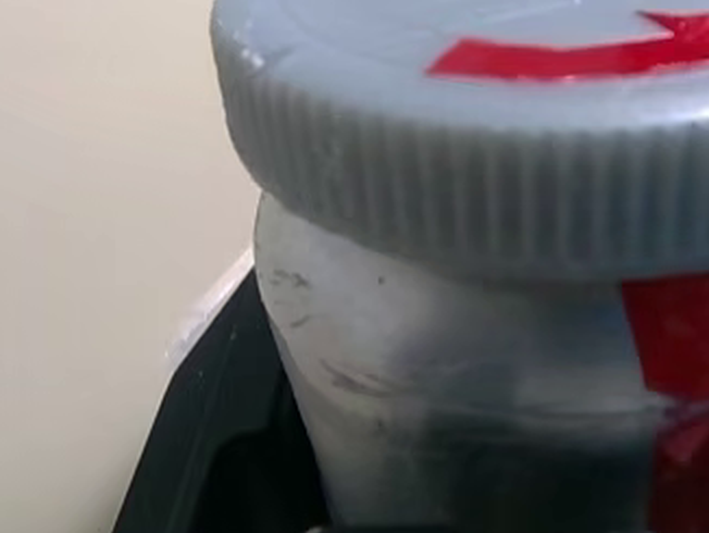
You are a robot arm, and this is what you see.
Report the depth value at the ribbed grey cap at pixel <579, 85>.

Relative to the camera, the ribbed grey cap at pixel <579, 85> sits at a depth of 5.7 cm.

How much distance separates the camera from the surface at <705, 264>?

Along the camera's viewing axis, the surface at <705, 264> is 5.9 cm out.

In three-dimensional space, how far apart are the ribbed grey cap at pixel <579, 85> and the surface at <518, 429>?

The straight-line distance between the ribbed grey cap at pixel <579, 85> and the surface at <518, 429> is 2.8 cm.

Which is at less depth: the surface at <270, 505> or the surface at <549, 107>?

In the comparison between the surface at <270, 505> and the surface at <549, 107>, the closer to the camera is the surface at <549, 107>.

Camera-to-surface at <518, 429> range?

Along the camera's viewing axis, the surface at <518, 429> is 6.9 cm out.

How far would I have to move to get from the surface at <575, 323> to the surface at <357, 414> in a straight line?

The estimated distance from the surface at <357, 414> to the surface at <575, 323> is 2.2 cm.

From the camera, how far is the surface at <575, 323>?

By my estimate, the surface at <575, 323> is 6.5 cm from the camera.

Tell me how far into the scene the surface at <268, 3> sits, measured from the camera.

The distance between the lens and the surface at <268, 3> is 7.4 cm.

